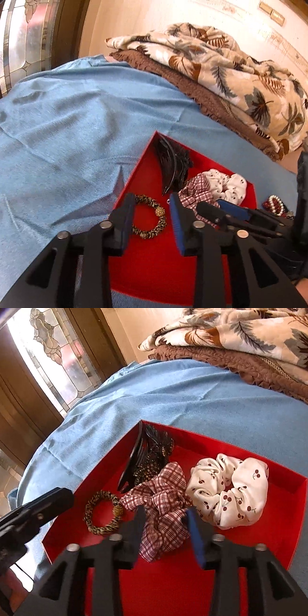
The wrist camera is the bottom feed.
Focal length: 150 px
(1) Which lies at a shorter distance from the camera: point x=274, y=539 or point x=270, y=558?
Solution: Point x=270, y=558
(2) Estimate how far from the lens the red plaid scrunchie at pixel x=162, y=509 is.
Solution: Approx. 0.118 m
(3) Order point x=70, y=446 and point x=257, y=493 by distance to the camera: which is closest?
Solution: Point x=257, y=493
